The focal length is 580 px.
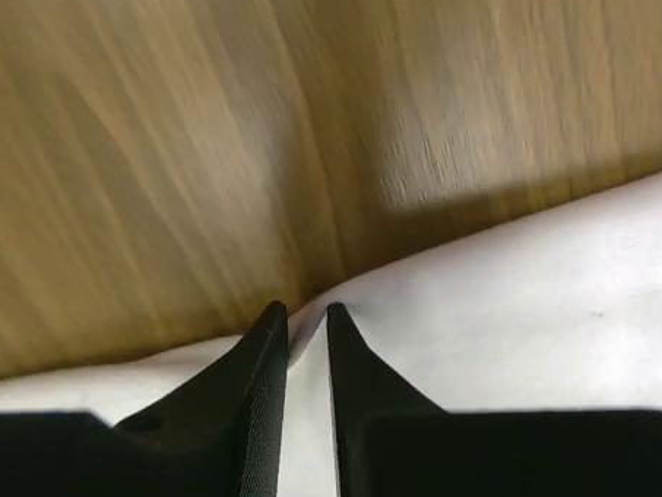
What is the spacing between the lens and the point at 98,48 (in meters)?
0.131

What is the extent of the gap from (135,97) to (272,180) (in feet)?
0.126

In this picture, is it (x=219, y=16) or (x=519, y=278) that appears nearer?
(x=219, y=16)

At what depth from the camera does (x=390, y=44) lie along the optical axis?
0.418ft

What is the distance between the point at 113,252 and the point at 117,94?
0.147ft

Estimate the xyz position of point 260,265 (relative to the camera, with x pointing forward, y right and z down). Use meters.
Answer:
(0.158, -0.019, 0.005)

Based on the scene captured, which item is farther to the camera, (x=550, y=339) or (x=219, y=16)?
(x=550, y=339)

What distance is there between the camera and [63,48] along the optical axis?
0.131 m

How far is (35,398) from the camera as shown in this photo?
17.8 cm

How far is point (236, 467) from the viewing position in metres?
0.071

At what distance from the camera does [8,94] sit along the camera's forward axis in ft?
0.449

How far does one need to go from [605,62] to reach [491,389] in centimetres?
10.1

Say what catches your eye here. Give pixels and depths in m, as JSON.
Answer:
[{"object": "white cloth", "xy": [558, 279], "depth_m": 0.155}]

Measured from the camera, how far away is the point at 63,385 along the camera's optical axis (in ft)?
0.579

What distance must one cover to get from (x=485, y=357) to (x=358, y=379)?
0.089 m

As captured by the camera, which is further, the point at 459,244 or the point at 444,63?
the point at 459,244

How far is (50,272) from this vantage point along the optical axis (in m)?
0.162

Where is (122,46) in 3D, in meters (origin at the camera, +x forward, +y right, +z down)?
(0.130, -0.048, -0.047)
